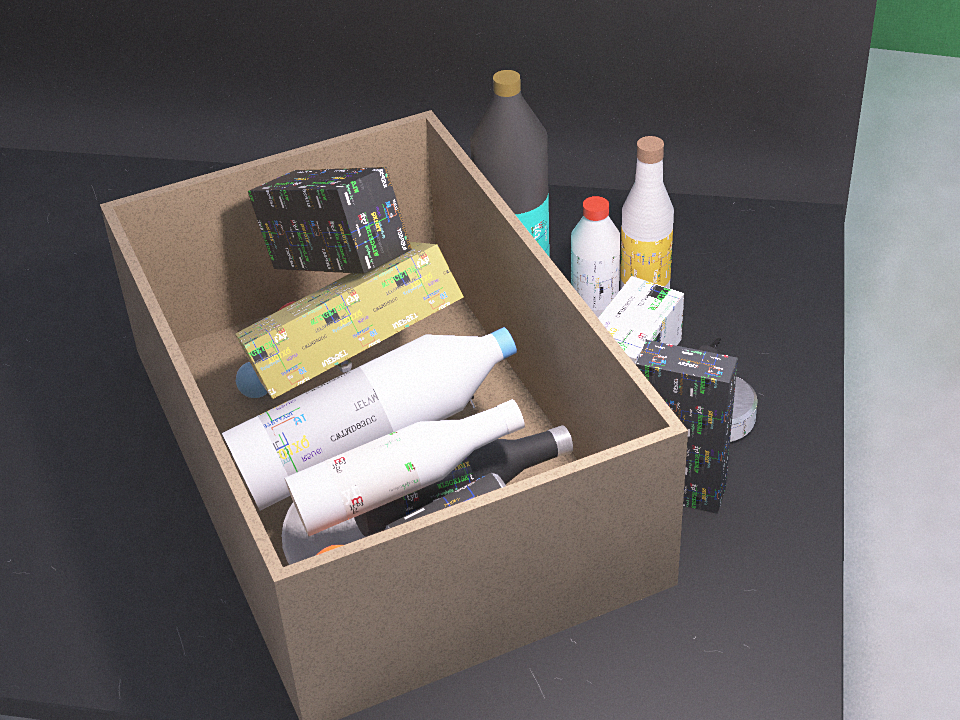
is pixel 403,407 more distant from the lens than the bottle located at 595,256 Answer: no
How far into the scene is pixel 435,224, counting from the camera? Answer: Close to 192 centimeters.
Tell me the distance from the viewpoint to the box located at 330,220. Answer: Roughly 161 centimeters from the viewpoint.
